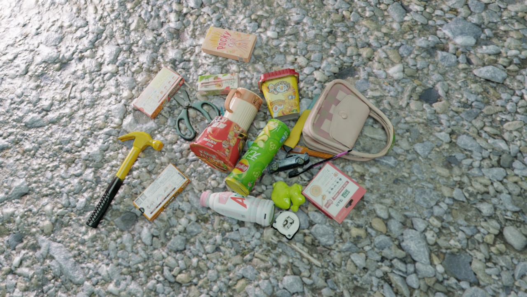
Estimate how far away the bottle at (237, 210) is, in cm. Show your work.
Opposite edges: (200, 199), (273, 214)
Real size ≈ 19.9 cm
Size in pixels = sqrt((273 - 200)^2 + (214 - 199)^2) = 75 px
Focal length ≈ 380 px
Depth = focal length * real size / size in pixels = 380 * 19.9 / 75 = 100.8 cm
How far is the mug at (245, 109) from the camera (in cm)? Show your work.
Opposite edges: (249, 90), (232, 121)
Real size ≈ 9.9 cm
Size in pixels = sqrt((249 - 232)^2 + (121 - 90)^2) = 35 px
Depth = focal length * real size / size in pixels = 380 * 9.9 / 35 = 107.5 cm
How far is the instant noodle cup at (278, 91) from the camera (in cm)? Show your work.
Opposite edges: (283, 69), (282, 120)
Real size ≈ 14.4 cm
Size in pixels = sqrt((283 - 282)^2 + (120 - 69)^2) = 51 px
Depth = focal length * real size / size in pixels = 380 * 14.4 / 51 = 107.3 cm
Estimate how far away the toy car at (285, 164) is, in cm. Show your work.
Opposite edges: (266, 167), (309, 157)
Real size ≈ 12.0 cm
Size in pixels = sqrt((309 - 266)^2 + (167 - 157)^2) = 44 px
Depth = focal length * real size / size in pixels = 380 * 12.0 / 44 = 103.6 cm
